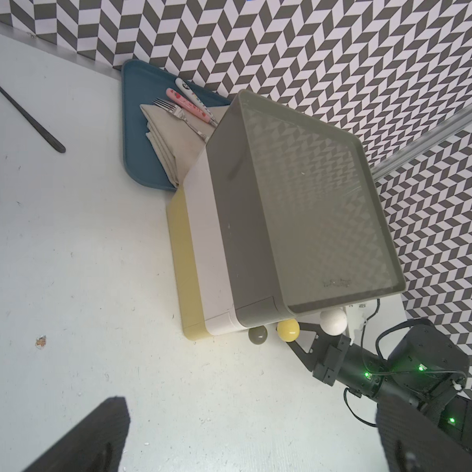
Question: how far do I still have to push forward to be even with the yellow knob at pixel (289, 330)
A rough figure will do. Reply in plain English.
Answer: Measured along the approach axis, the fingertips are short of the yellow knob at pixel (289, 330) by 0.20m.

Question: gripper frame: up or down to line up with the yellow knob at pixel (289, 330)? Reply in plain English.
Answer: In the gripper's frame, the vertical direction toward the yellow knob at pixel (289, 330) is down.

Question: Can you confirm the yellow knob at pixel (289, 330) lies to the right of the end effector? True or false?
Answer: True

